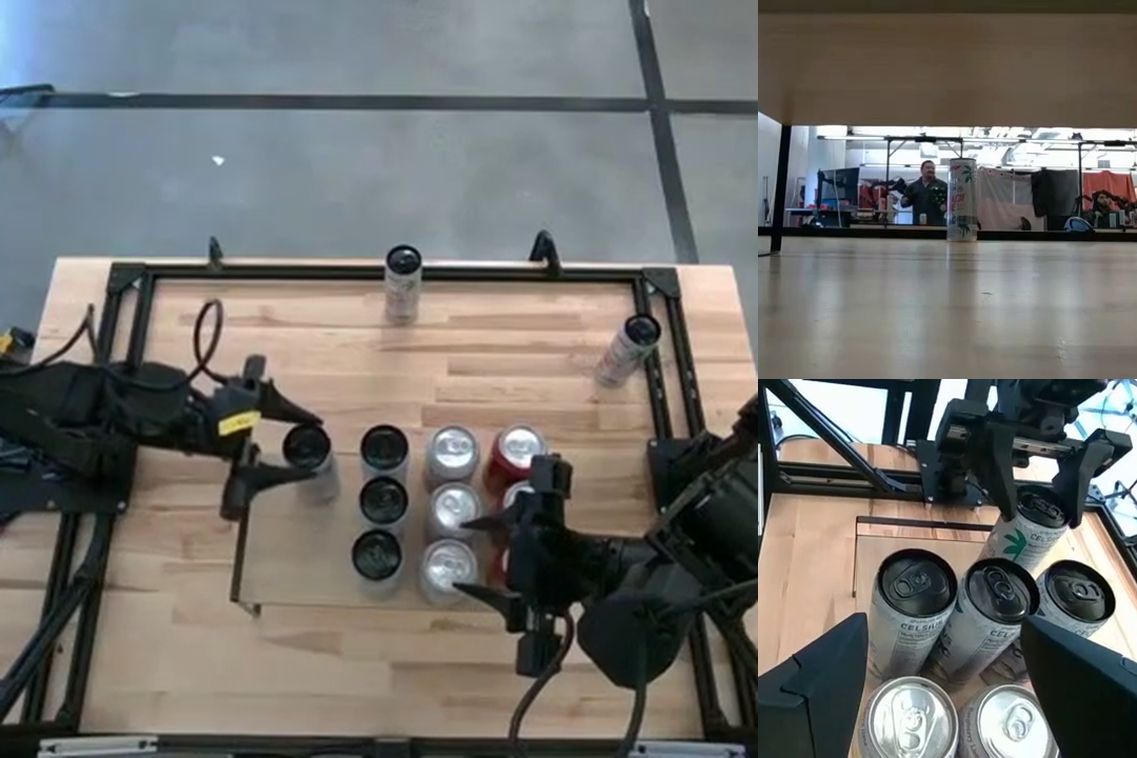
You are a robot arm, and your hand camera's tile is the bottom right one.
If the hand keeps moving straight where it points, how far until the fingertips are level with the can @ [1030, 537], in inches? 7.4 inches forward.
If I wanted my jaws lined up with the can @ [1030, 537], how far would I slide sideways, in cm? Roughly 8.3 centimetres to the right for the can @ [1030, 537].
